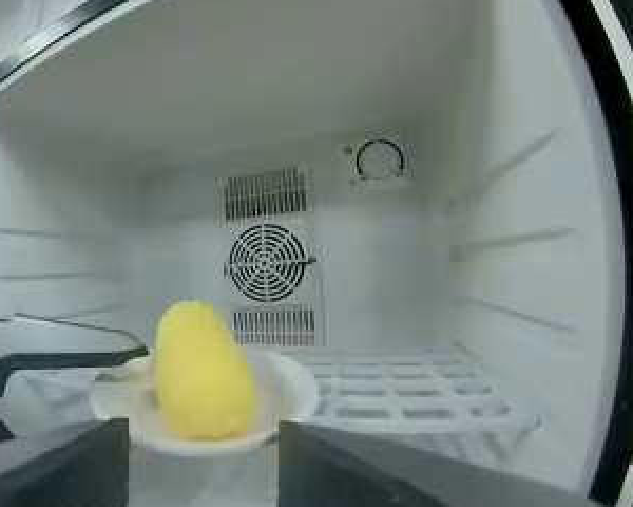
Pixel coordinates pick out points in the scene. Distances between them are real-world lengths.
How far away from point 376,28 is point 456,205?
146mm

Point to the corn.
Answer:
[203,374]

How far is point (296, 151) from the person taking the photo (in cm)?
32.8

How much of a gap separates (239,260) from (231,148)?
0.405 feet

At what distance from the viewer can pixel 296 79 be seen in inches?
9.18

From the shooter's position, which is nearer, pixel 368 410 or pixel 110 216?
pixel 368 410

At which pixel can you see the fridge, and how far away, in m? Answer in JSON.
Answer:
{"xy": [469, 123], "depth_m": 0.217}

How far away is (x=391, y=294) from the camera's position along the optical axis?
1.043 ft

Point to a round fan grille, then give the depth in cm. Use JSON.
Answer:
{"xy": [273, 263], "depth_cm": 32.4}

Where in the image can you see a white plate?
(281, 400)

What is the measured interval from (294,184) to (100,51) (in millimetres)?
216

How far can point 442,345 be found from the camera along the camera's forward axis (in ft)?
0.980

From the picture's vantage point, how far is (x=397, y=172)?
31.9 centimetres

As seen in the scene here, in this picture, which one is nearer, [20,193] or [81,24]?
[81,24]

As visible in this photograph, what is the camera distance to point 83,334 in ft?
0.420

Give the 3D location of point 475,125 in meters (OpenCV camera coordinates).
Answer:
(0.107, -0.081, 0.207)

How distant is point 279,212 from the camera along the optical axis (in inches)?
12.98

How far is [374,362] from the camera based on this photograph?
255 millimetres

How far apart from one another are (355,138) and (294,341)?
0.697 feet

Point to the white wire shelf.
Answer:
[425, 387]

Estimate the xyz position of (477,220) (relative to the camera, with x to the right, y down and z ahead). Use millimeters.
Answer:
(114, -23, 229)

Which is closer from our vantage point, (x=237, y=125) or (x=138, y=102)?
(x=138, y=102)
